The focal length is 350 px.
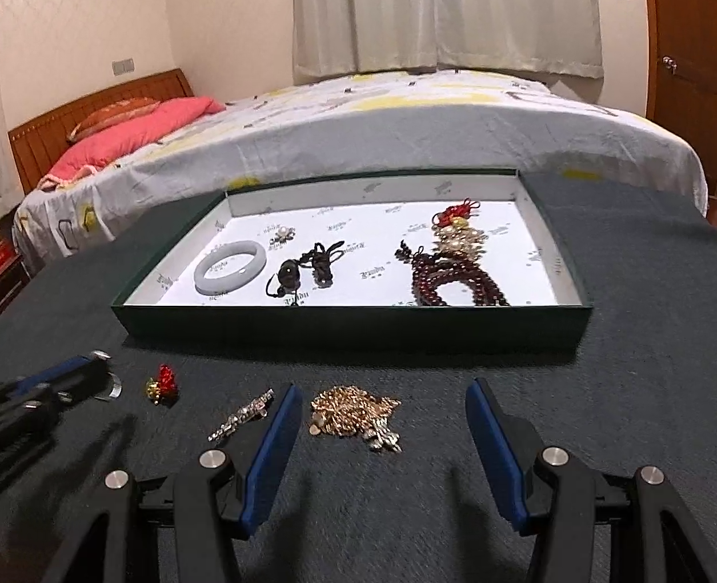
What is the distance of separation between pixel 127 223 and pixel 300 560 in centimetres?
84.9

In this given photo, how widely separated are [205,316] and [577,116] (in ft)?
1.81

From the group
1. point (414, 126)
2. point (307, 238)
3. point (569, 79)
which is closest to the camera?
point (307, 238)

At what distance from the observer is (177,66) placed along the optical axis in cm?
177.6

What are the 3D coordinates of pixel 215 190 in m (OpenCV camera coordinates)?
(-0.277, -0.194, 0.613)

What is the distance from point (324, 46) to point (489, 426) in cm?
202.9

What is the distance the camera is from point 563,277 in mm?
194

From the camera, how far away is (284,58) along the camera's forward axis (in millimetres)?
1692

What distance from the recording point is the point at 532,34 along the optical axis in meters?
1.24

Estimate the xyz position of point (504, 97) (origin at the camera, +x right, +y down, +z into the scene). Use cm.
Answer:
(26.4, -36.6, 54.0)

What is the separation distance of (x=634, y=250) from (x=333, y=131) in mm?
462

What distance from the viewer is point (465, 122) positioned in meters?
0.46

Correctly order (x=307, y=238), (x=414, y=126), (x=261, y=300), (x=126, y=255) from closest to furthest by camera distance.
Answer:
(x=261, y=300) → (x=307, y=238) → (x=126, y=255) → (x=414, y=126)

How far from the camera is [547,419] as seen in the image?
14.3 centimetres

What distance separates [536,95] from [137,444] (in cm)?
90.0

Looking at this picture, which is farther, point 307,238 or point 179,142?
point 179,142

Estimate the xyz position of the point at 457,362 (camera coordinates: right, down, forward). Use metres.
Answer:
(0.053, 0.038, 0.182)

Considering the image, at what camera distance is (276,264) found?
29.2 cm

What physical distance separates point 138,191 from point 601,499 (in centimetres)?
87.8

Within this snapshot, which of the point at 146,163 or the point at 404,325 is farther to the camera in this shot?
the point at 146,163

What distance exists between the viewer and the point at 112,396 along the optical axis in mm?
155

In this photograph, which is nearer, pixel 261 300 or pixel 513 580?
pixel 513 580

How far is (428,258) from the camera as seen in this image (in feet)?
0.79
